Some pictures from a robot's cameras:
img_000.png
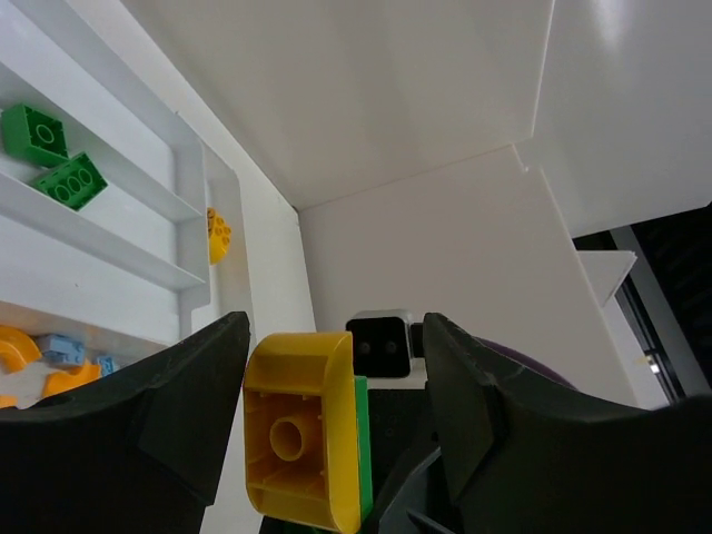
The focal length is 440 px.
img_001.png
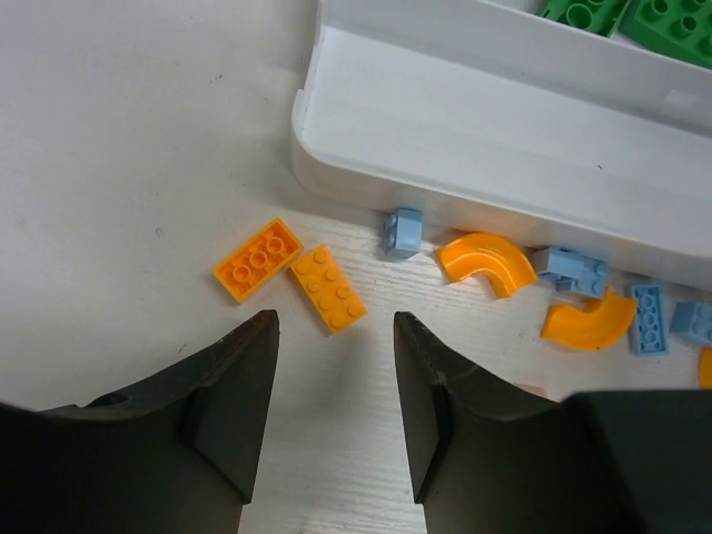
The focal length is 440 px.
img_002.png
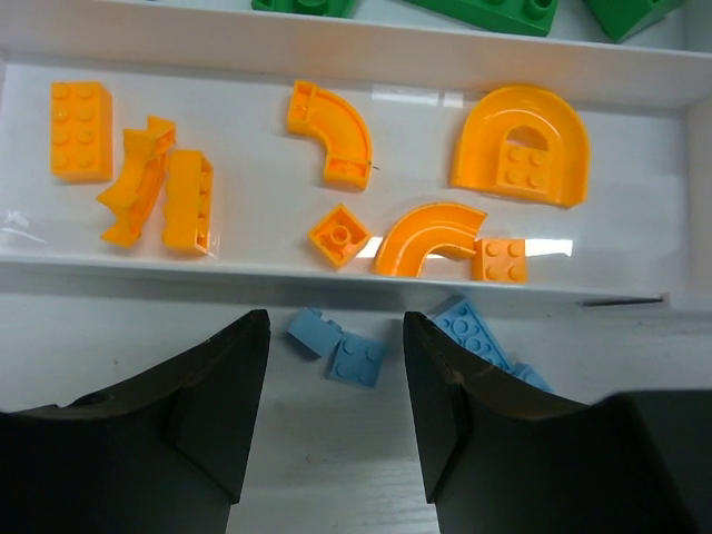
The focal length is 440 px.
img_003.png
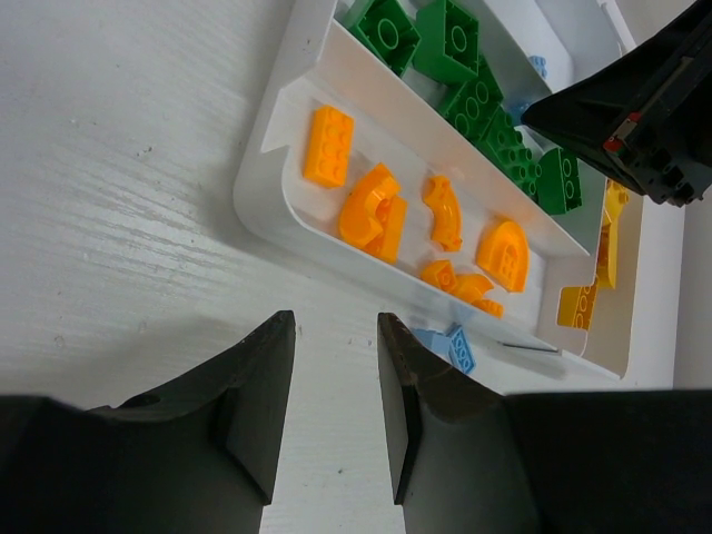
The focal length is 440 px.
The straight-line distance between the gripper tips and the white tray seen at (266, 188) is 2.1 in.
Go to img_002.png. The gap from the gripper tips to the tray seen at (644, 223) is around 4.8 in.
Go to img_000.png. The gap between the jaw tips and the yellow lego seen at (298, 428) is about 1.6 in.
